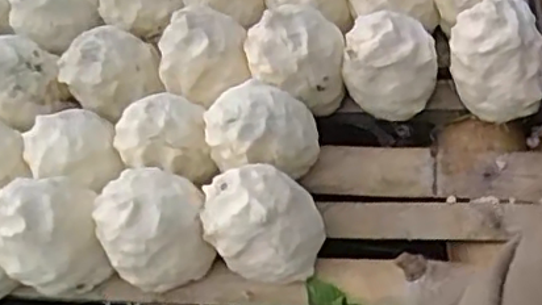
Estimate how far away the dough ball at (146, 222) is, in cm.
60.0
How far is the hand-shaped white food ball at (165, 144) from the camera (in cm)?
64.7
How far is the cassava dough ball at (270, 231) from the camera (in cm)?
60.7
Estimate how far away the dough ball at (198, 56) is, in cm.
68.7
